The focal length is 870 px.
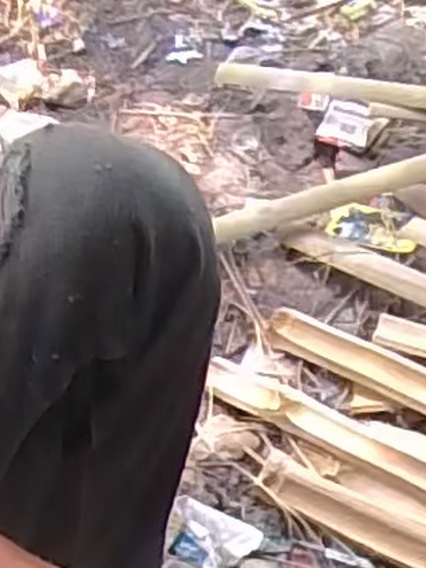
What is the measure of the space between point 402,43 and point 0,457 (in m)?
0.910

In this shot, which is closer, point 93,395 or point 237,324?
point 93,395

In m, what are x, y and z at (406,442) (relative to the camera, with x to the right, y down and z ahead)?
(0.184, 0.151, 0.804)

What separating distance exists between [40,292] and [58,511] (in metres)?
0.125

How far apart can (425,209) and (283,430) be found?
0.310 metres

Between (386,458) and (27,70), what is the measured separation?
0.697 m

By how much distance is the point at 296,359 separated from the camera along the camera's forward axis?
2.846 ft

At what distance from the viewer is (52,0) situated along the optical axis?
4.117ft

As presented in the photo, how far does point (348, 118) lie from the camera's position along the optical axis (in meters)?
1.059

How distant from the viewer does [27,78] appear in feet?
3.704

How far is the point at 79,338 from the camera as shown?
41.9 centimetres

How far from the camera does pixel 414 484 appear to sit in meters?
0.753

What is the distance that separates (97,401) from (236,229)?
53.2 cm

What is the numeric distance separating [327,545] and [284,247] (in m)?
0.339

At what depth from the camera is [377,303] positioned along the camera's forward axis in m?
0.898

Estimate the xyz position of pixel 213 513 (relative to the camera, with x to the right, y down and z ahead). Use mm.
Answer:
(1, 211, 785)

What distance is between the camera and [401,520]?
0.742 m

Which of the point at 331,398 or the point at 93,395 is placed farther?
the point at 331,398

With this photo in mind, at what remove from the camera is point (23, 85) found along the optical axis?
111.4 cm

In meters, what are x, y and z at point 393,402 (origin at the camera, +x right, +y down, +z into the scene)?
(0.174, 0.115, 0.818)
